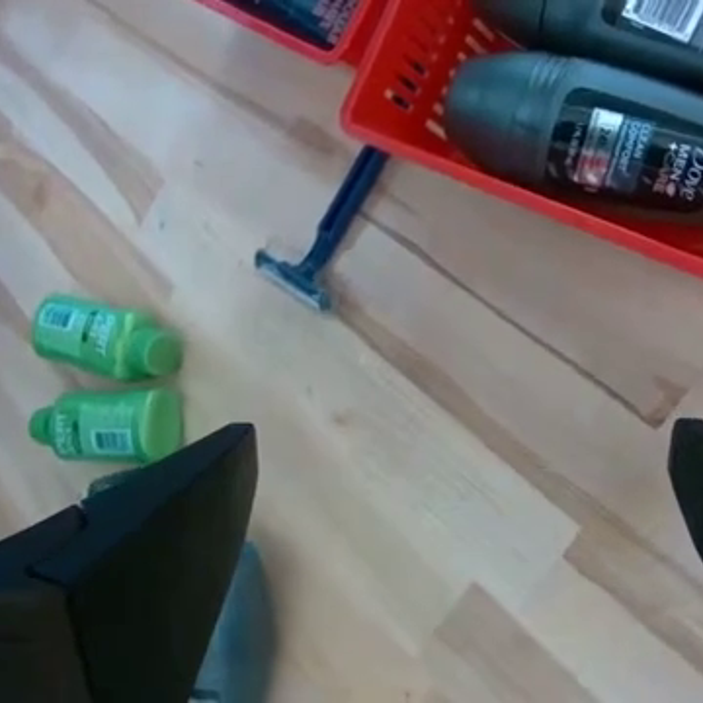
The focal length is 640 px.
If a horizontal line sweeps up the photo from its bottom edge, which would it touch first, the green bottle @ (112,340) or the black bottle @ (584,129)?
the green bottle
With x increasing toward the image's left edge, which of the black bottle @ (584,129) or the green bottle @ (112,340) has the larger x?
the green bottle
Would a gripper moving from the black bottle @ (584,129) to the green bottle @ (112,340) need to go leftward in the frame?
yes
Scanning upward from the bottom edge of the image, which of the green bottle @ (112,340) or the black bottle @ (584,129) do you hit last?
the black bottle
